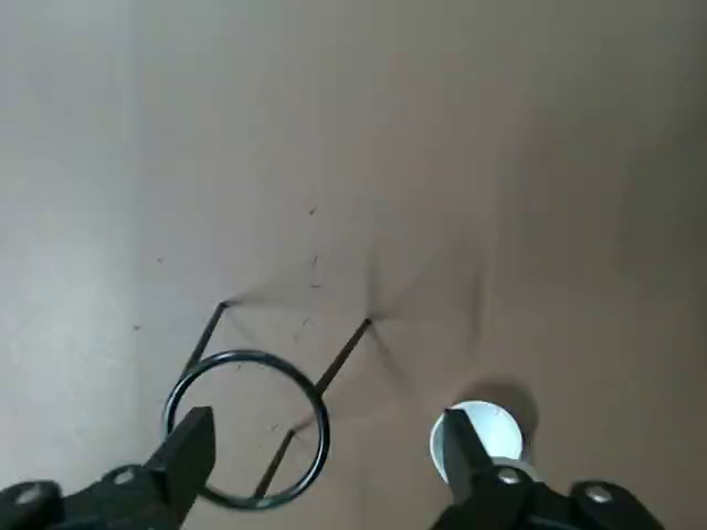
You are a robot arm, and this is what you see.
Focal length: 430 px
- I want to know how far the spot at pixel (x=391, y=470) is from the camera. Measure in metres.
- About 0.333m from the camera.
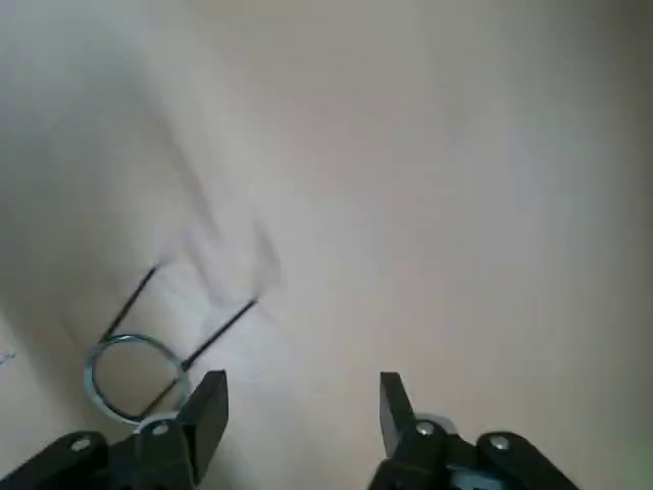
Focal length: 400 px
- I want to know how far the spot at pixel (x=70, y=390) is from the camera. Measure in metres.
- About 0.467m from the camera.
